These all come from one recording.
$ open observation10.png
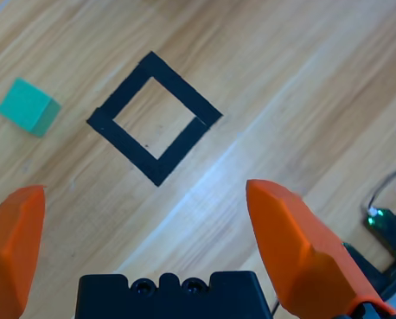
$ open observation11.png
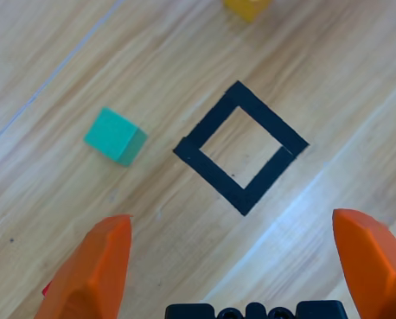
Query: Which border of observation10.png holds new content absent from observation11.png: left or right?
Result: right
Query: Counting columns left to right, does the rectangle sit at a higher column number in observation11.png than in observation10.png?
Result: yes
